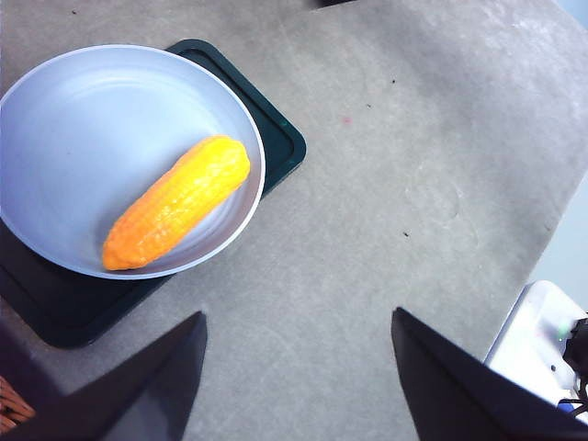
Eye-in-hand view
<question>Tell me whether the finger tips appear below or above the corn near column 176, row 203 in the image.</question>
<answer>below</answer>
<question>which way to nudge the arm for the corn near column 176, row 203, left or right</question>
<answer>left</answer>
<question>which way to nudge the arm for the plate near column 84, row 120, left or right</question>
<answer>left</answer>
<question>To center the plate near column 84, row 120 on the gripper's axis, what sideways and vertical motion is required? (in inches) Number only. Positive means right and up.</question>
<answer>[-6.8, 1.1]</answer>
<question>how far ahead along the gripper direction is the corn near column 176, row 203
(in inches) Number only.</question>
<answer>6.8</answer>
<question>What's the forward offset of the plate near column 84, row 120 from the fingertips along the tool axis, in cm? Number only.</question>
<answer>23.5</answer>
